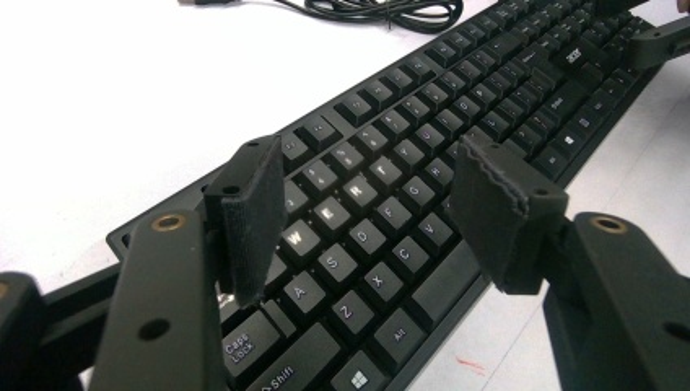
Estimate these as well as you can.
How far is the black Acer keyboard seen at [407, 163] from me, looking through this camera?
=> 184 millimetres.
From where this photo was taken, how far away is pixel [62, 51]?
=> 212 millimetres.
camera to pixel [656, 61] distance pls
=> 206 millimetres.
